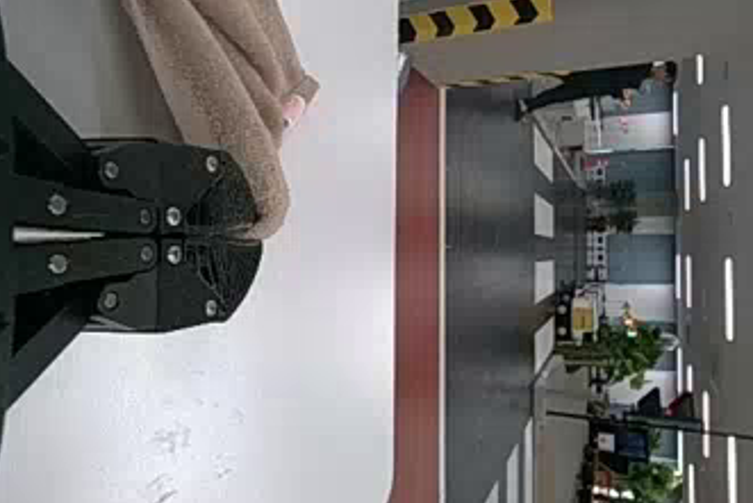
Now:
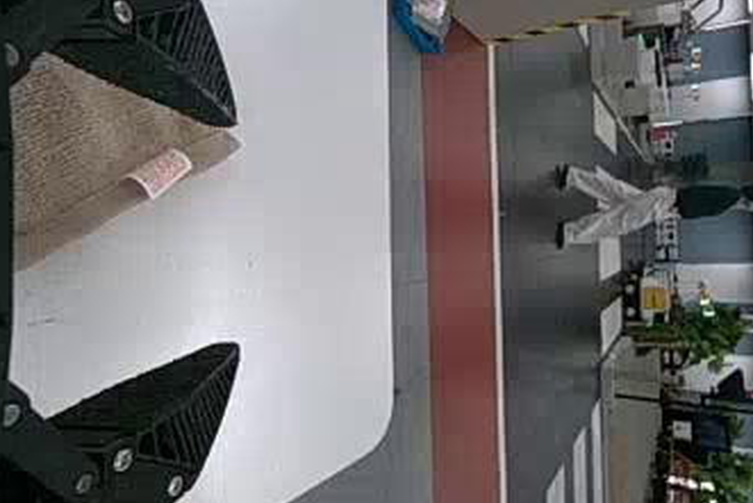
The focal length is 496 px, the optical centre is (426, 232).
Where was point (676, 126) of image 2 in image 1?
[608, 154]
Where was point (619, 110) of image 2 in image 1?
[557, 140]
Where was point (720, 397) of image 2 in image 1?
[639, 414]
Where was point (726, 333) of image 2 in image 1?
[647, 352]
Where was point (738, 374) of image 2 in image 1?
[655, 392]
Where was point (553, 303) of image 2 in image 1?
[492, 327]
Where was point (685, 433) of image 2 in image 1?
[609, 445]
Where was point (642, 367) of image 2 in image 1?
[571, 385]
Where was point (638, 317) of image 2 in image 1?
[568, 336]
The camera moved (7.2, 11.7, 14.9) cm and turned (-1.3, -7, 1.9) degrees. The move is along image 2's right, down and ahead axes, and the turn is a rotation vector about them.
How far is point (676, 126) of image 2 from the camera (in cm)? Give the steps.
Same point in image 1: (608, 154)
Lens distortion: small
Corrected for the turn = (608, 154) rotated by (1.3, 7, -1.9) degrees = (678, 130)
Shift in y = 130 - 126 = 4 px, too small to triangulate
Depth by eye ≈ 1195.8 cm
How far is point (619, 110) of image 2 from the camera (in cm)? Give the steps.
Same point in image 1: (557, 140)
Lens distortion: small
Corrected for the turn = (557, 140) rotated by (1.3, 7, -1.9) degrees = (622, 119)
Shift in y = 119 - 110 = 9 px, too small to triangulate
Depth by eye ≈ 769.6 cm
